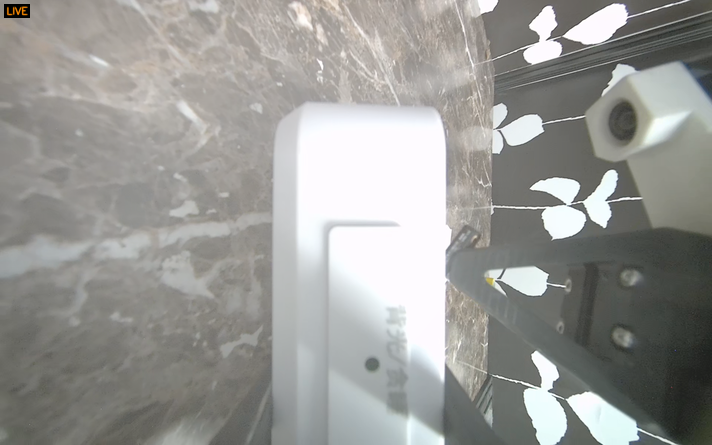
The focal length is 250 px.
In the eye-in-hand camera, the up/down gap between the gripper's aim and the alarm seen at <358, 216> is 6 cm up.
